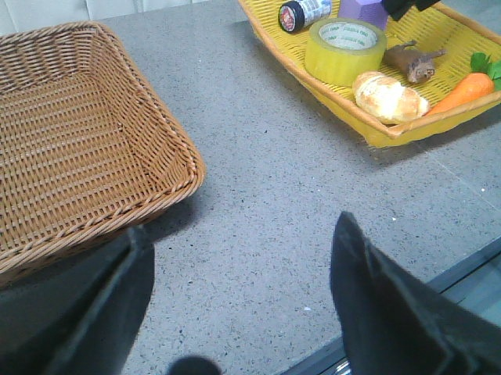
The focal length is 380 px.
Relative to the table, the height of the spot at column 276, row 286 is 0.0 cm.
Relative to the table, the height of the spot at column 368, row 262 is 23.0 cm.
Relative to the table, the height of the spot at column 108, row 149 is 1.6 cm.
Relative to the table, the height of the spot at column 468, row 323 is 24.3 cm.
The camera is 31.0 cm above the table.
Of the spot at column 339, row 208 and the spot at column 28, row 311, the spot at column 339, row 208 is lower.
